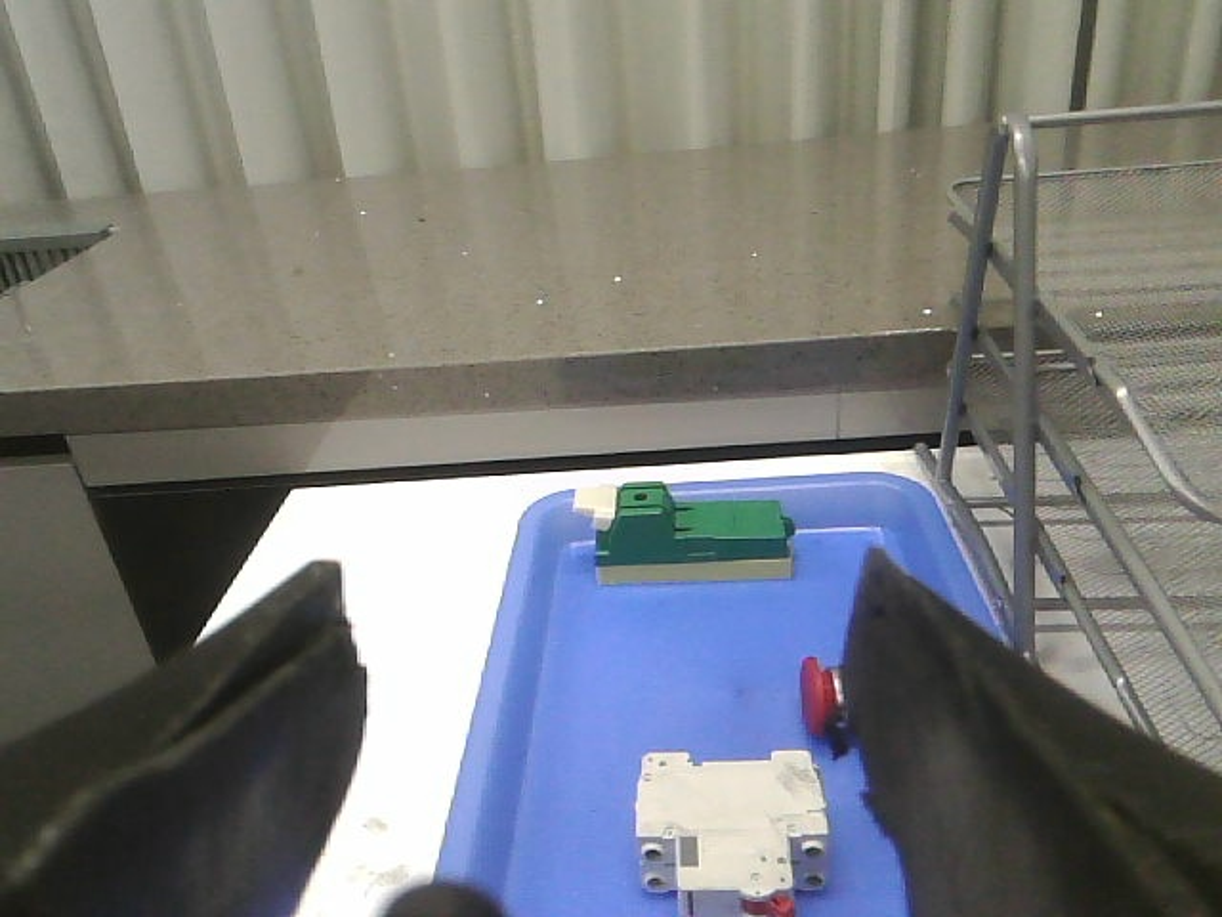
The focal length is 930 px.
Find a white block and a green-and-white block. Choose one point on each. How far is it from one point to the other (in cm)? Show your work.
White block: at (734, 818), depth ≈ 37.9 cm
Green-and-white block: at (694, 539), depth ≈ 56.0 cm
Gap across the image ≈ 8.8 cm
Depth gap = 56.0 − 37.9 = 18.1 cm
Straight-line distance = √(gap across the image² + depth gap²) = √(8.8² + 18.1²) = 20.1 cm
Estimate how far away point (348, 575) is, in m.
0.620
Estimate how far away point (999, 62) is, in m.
1.182
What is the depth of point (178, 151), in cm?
126.6
